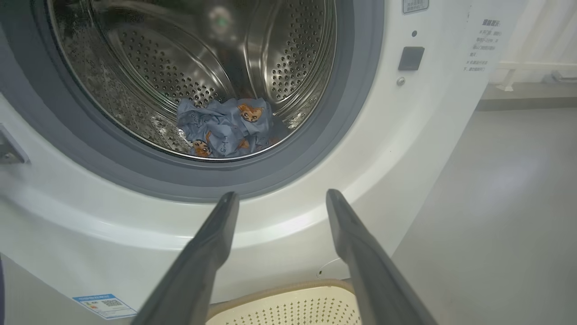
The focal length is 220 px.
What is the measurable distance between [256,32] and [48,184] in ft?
1.28

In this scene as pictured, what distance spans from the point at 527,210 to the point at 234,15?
0.93m

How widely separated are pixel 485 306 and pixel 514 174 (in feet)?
1.85

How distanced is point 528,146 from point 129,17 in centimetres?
140.0

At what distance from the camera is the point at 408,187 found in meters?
0.29

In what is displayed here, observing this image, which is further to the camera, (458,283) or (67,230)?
(458,283)

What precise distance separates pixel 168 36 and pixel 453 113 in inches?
19.42

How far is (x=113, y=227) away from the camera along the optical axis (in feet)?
0.85

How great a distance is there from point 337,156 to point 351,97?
75 millimetres

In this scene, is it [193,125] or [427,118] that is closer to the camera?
[427,118]

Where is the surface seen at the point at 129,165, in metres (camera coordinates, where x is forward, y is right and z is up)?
(0.236, -0.175, -0.007)

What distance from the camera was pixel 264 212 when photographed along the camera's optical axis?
0.990 feet

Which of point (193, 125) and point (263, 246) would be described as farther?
point (193, 125)

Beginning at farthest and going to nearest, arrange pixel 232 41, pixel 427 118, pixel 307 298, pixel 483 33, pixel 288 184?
pixel 232 41, pixel 307 298, pixel 288 184, pixel 427 118, pixel 483 33

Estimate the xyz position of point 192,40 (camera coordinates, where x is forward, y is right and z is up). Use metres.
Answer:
(0.436, -0.196, 0.239)

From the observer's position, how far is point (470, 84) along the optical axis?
8.24 inches

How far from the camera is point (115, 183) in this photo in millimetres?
231

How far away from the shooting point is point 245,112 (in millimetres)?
384

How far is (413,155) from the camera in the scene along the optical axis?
256 millimetres

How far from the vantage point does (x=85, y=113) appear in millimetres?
217

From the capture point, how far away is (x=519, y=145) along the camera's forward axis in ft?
2.88

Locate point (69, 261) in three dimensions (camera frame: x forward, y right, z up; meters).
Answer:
(0.266, -0.282, -0.131)

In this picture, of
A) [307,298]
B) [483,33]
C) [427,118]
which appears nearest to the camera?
[483,33]
